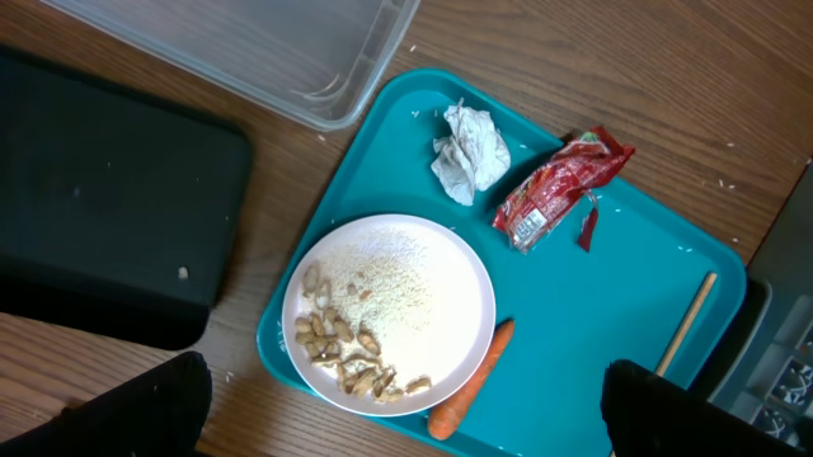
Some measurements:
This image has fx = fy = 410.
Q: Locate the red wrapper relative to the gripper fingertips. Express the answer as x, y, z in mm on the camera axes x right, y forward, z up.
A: (151, 257, 88)
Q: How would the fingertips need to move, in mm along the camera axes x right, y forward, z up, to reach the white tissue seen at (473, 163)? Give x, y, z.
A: (53, 231, 86)
